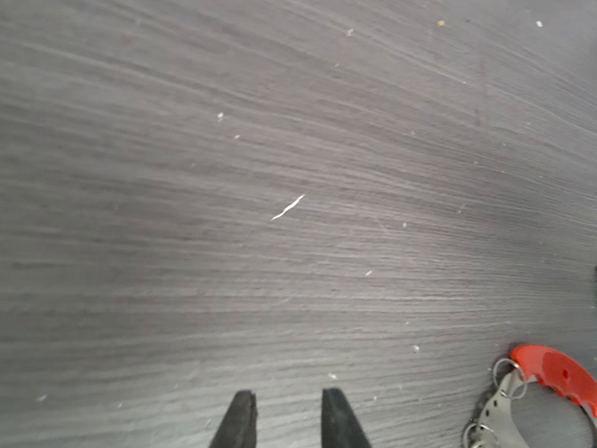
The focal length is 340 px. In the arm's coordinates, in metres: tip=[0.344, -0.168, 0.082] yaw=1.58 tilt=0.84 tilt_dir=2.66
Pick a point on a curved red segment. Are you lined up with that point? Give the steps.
Curved red segment: at (556, 370)
Going straight down, the gripper lands at: (216, 373)
Gap right in the image ≈ 0.262 m
Gap up in the image ≈ -0.017 m
Image right, in the arm's axes = (cos(yaw), sin(yaw)) = (cos(1.58), sin(1.58)) = (-0.009, 1.000)
Image up, in the arm's axes = (-sin(yaw), cos(yaw)) = (-1.000, -0.009)
Move = gap right × image right + gap up × image up = 0.262 × (-0.009, 1.000) + (-0.017) × (-1.000, -0.009) = (0.015, 0.262) m
New position = tip + move = (0.344, -0.168) + (0.015, 0.262) = (0.359, 0.094) m
Distance to move = √(0.015² + 0.262²) = 0.262 m
Lined up (within 0.02 m)? 0.262 ≥ 0.02, so no
